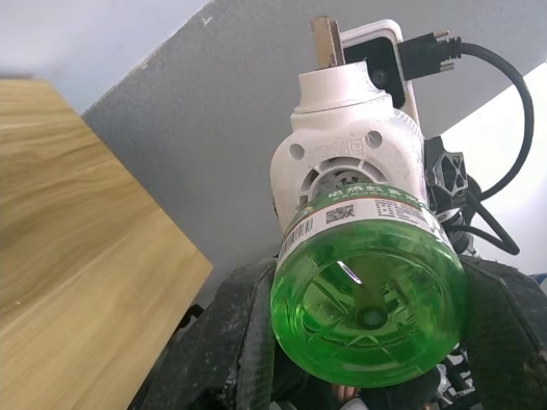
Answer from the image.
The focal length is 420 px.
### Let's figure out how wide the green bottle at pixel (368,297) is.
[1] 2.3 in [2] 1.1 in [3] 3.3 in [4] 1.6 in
[4] 1.6 in

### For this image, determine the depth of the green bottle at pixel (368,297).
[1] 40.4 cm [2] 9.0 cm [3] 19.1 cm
[2] 9.0 cm

